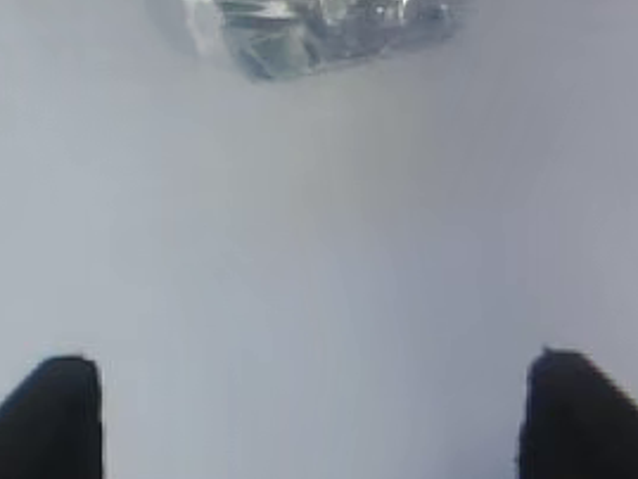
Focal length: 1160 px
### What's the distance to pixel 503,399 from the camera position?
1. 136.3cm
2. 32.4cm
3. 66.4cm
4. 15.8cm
2

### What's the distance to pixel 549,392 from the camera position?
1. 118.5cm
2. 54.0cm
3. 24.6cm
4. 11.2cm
4

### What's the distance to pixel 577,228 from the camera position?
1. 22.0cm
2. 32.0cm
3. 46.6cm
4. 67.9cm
2

